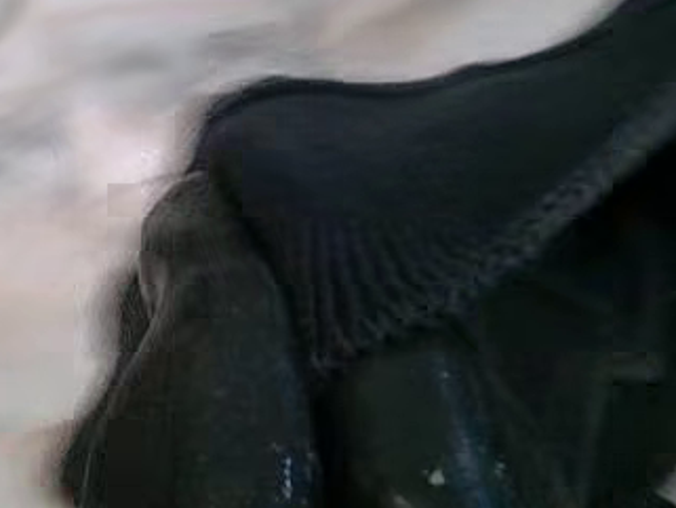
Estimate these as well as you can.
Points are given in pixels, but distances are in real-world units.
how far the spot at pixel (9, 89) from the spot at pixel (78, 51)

Roughly 8.5 cm in a straight line.

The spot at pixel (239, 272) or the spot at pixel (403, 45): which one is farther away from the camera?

It would be the spot at pixel (403, 45).

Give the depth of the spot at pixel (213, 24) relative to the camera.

90.5 cm from the camera.

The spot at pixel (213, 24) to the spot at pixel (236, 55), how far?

About 4.8 cm apart.

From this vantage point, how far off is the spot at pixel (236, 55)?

Around 89.4 cm.

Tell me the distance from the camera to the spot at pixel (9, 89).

86.6 cm.

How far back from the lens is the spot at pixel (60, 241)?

Its depth is about 82.0 cm.

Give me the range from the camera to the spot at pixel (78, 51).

It's about 88.5 cm away.

